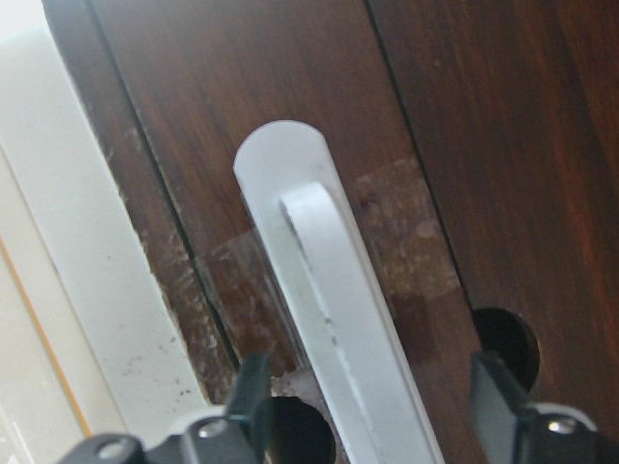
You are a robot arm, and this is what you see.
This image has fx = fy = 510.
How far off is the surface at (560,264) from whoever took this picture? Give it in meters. 0.17 m
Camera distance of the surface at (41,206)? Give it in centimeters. 16 cm
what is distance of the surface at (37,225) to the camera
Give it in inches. 6 in
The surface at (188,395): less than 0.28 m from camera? yep
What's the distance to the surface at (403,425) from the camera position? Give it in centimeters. 13 cm
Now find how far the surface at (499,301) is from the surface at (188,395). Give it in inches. 4 in
